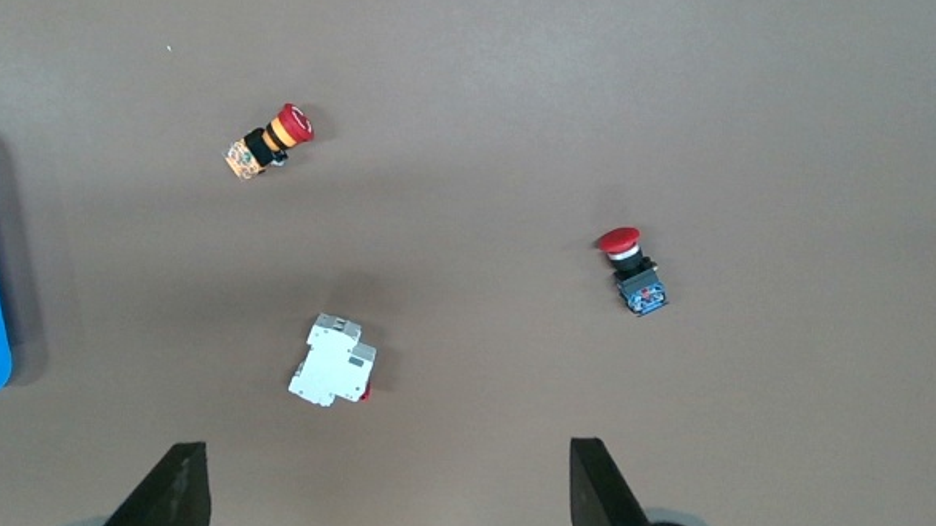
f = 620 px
Q: how far are the fingertips from the white breaker? ~43.1cm
